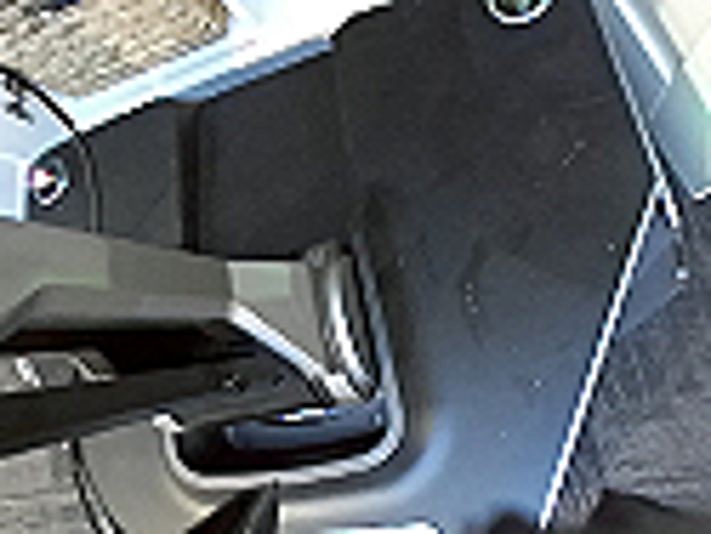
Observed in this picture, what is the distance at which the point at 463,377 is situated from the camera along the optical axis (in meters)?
0.381

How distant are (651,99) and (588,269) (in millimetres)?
274

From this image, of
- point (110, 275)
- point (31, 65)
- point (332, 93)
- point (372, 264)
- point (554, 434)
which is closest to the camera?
point (110, 275)

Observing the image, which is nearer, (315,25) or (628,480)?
(628,480)

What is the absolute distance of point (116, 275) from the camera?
193mm

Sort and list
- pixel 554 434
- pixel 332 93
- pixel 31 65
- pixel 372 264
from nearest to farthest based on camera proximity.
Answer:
pixel 554 434, pixel 372 264, pixel 332 93, pixel 31 65

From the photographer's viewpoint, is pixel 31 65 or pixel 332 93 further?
pixel 31 65

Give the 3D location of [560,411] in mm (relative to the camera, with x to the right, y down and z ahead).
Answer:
(146, 104, 354)

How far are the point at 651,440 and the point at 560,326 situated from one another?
34.1 centimetres

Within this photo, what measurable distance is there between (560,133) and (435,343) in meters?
0.195

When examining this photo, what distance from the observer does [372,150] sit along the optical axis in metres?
0.451

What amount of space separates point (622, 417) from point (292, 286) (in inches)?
19.50

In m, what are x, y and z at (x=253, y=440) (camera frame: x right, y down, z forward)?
(-0.096, 0.163, 0.462)

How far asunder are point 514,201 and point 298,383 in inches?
8.68

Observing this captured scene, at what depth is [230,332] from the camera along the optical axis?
0.283 metres

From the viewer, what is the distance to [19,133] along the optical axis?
737 mm

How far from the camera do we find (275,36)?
0.733 metres

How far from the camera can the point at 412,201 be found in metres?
0.427

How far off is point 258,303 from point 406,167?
21.2cm

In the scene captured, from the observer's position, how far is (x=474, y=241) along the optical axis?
40.2 cm

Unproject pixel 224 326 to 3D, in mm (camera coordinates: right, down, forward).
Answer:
(-74, 34, 278)

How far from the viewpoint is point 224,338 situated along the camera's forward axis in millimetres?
288

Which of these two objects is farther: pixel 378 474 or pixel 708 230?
pixel 708 230
